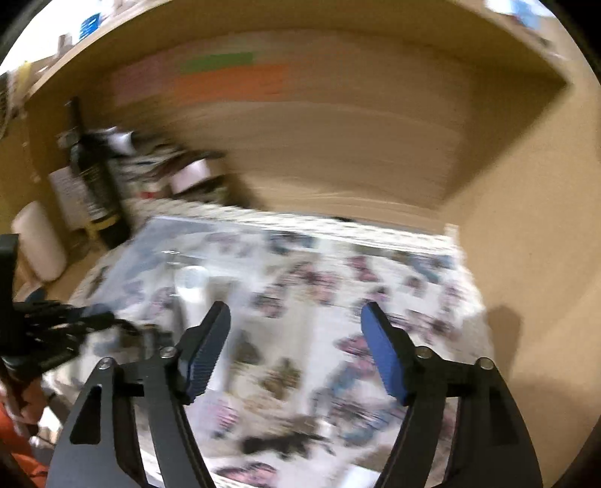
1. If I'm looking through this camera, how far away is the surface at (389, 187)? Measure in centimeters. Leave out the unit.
38.7
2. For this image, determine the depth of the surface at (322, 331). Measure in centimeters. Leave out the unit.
25.7
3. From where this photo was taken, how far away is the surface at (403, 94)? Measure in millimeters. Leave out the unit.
272
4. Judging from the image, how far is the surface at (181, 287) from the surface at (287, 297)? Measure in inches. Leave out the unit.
5.2
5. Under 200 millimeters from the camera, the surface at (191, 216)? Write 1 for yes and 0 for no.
0
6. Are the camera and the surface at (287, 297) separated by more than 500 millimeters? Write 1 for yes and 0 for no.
0
